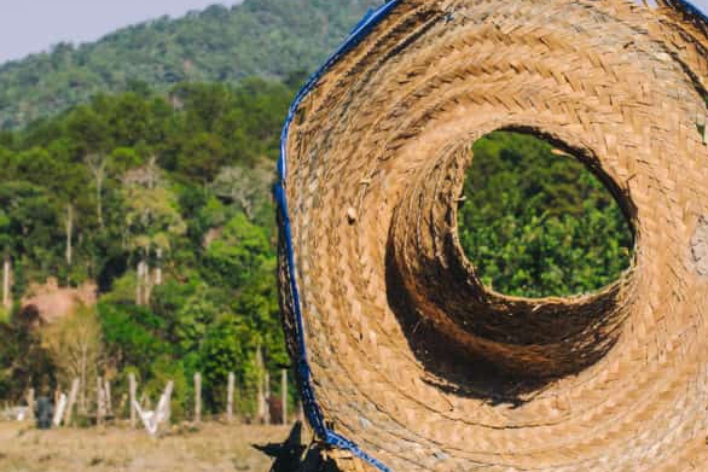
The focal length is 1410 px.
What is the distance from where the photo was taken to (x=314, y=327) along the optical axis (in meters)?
5.48

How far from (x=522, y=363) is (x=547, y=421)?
0.90ft

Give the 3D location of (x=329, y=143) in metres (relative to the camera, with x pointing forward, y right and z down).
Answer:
(5.60, -0.10, -0.37)

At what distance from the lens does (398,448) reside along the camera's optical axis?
217 inches

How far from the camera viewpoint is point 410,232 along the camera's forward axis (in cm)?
570

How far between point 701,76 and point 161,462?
1664cm

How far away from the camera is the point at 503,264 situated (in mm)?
26930

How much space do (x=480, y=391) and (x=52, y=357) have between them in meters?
32.0

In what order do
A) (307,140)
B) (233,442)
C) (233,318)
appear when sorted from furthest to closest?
(233,318)
(233,442)
(307,140)

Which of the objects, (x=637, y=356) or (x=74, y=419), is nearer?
(x=637, y=356)

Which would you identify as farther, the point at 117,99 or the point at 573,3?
the point at 117,99

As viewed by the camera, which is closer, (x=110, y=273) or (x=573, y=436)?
(x=573, y=436)

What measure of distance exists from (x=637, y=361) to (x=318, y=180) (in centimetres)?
160

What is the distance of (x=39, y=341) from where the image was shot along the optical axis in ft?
128

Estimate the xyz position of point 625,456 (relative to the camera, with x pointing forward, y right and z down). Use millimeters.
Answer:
(5761, 1108, 904)

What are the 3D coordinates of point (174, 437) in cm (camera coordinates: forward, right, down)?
(2662, -330, 372)

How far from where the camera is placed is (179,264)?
54355 millimetres

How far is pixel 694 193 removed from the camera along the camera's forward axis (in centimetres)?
593

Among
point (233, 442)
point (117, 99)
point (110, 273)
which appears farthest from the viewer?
point (117, 99)

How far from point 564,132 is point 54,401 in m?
33.6

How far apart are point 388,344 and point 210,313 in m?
31.4

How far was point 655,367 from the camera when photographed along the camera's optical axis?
5950mm

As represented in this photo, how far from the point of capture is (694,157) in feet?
19.4
